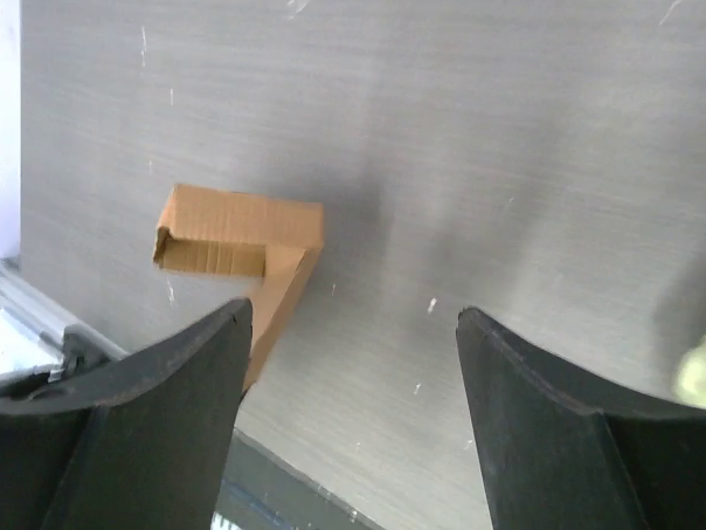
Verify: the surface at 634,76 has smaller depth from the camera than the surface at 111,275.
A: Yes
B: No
A
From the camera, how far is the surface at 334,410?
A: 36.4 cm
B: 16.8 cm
A
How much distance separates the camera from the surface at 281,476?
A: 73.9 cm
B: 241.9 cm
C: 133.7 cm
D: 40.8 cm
D
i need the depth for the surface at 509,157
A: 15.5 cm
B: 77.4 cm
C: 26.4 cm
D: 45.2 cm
C
